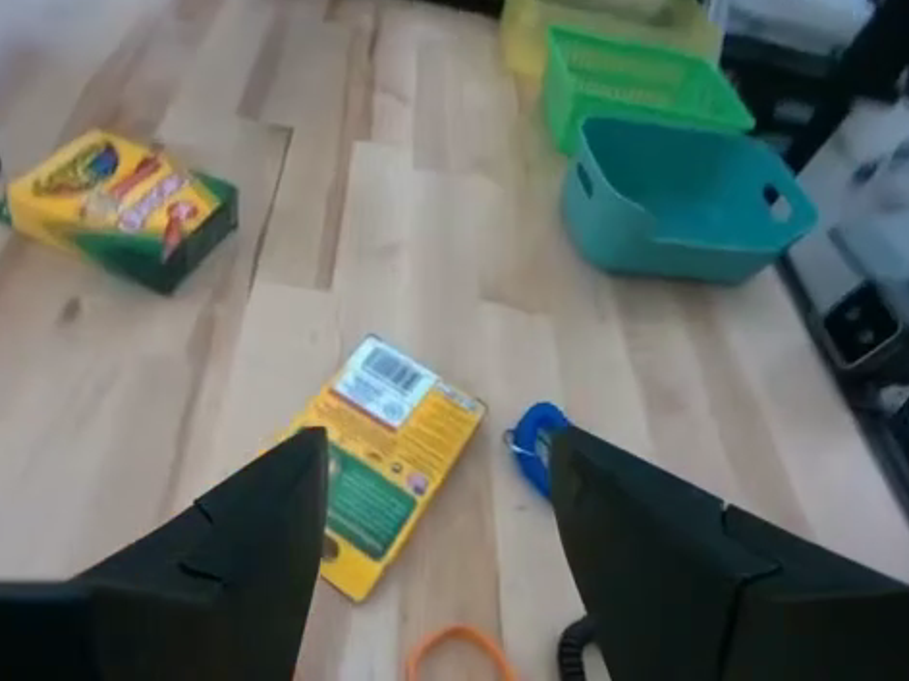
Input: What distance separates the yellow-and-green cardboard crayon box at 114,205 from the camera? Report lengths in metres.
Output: about 0.329 m
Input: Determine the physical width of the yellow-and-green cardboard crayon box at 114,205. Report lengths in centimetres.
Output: about 10.2 cm
